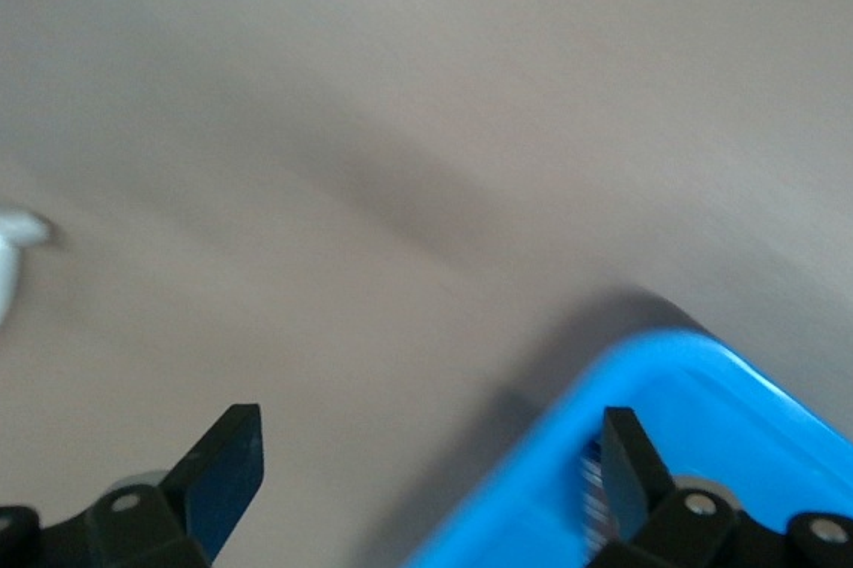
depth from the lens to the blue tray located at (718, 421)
~10.3 in.
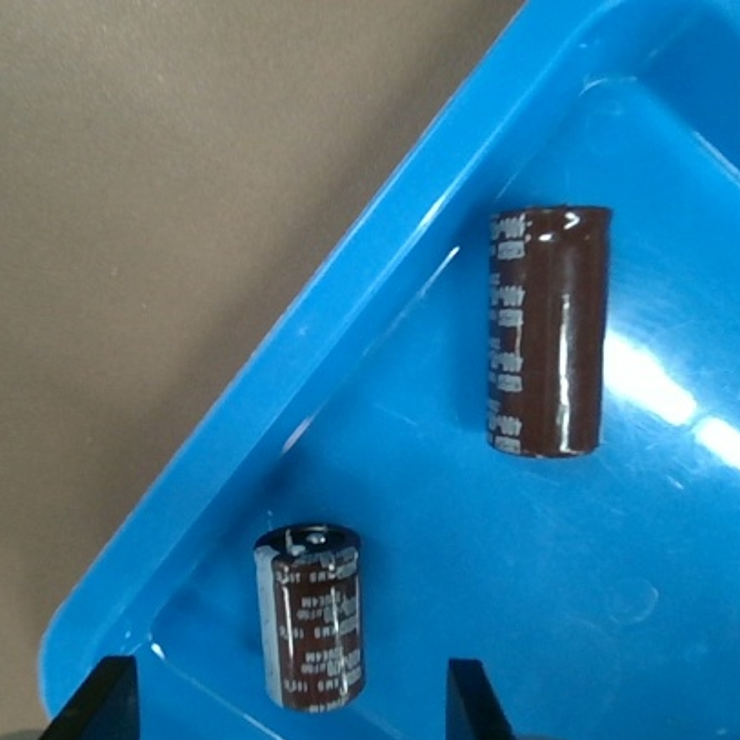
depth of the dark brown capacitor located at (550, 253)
~6.6 in.
